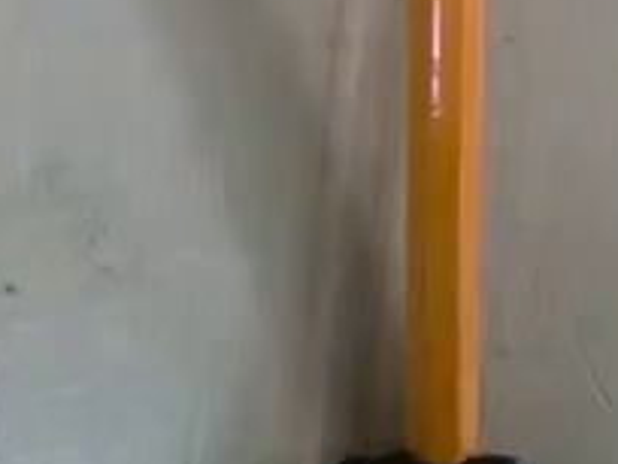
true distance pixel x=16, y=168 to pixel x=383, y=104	4.0 cm
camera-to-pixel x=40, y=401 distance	10.4 cm
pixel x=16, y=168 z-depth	10.9 cm
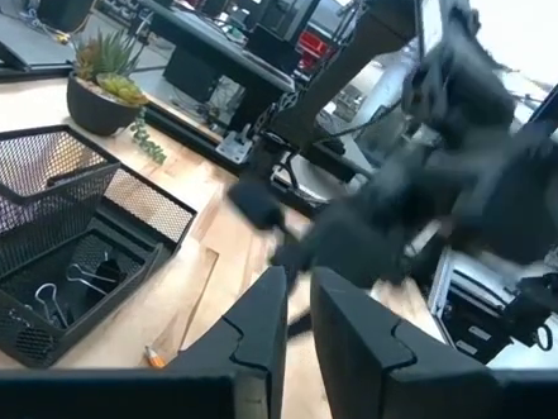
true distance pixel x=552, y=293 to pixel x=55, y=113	85.9 cm
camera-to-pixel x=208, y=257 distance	46.3 cm
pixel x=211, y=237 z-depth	50.8 cm
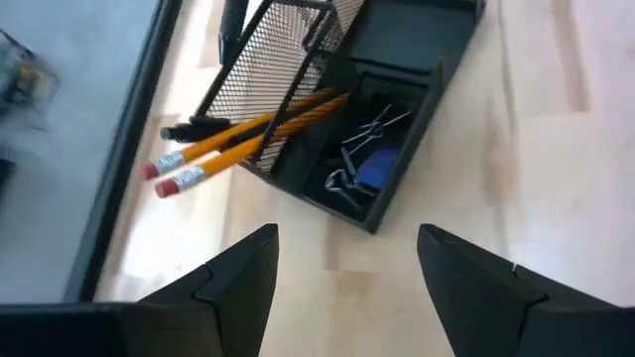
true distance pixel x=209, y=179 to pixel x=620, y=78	33.5 cm
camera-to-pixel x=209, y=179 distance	31.8 cm
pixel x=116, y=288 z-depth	31.3 cm
